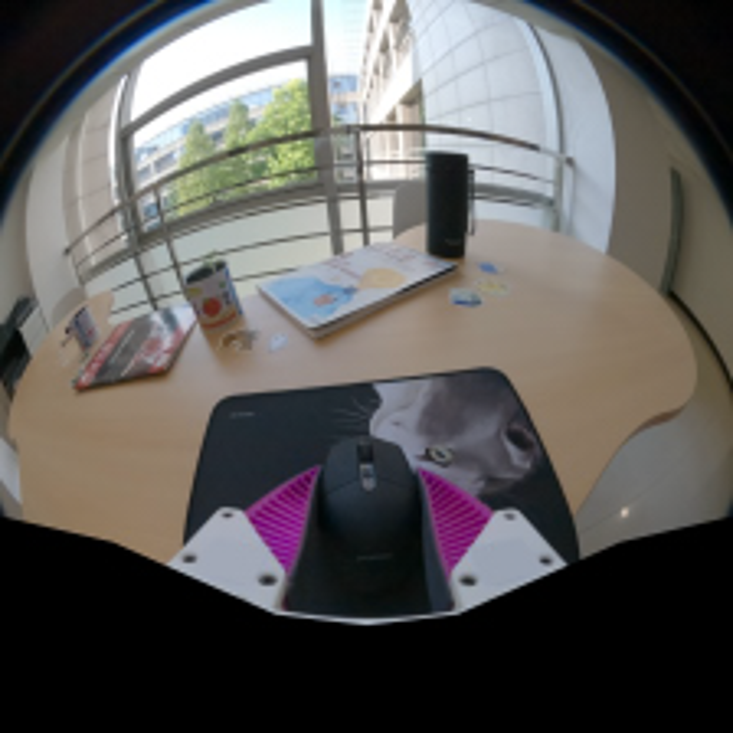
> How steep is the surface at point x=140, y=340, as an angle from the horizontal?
~1 deg
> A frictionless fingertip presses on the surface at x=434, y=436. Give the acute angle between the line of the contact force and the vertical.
~1 deg
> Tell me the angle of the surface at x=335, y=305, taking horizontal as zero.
~1 deg
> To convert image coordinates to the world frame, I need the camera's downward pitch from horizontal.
~42 deg
